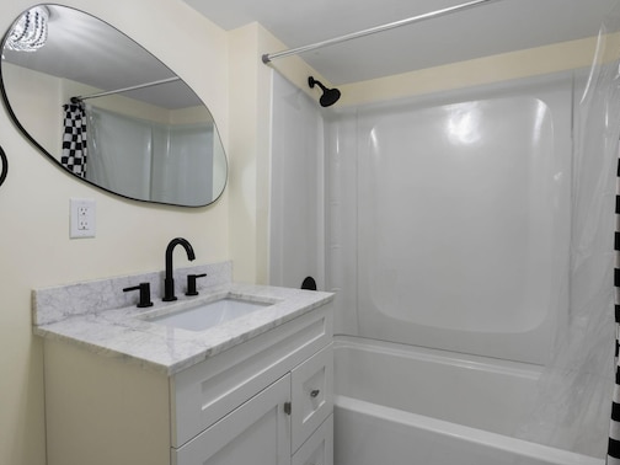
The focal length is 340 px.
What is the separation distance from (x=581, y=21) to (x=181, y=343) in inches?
89.6

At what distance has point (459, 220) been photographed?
6.86 ft

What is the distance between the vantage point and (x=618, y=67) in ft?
3.53

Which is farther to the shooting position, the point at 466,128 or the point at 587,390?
the point at 466,128

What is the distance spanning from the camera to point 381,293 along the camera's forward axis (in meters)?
2.31

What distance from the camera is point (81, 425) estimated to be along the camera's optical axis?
0.93m

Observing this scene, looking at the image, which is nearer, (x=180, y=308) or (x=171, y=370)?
(x=171, y=370)

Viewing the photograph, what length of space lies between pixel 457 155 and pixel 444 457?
161 cm

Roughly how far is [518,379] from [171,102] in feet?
7.39

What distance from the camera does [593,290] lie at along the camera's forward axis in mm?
1108

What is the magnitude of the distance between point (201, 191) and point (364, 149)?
1244mm

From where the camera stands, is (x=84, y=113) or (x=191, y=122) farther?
(x=191, y=122)

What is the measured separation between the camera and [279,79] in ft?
6.08

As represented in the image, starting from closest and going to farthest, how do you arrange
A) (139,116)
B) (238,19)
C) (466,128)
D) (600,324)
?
(600,324)
(139,116)
(238,19)
(466,128)

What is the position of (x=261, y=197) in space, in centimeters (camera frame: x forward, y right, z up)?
(173, -25, 18)

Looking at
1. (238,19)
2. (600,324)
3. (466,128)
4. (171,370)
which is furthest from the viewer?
(466,128)

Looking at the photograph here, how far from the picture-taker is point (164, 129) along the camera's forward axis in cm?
145

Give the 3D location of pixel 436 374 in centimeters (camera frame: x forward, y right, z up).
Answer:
(204, 76, -86)

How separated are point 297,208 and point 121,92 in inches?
42.5

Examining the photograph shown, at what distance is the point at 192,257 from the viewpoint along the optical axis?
1256 millimetres

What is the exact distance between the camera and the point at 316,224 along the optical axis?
235 cm

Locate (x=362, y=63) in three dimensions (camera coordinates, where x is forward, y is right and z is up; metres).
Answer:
(2.12, 0.33, 1.06)

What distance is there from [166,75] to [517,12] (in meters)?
1.65
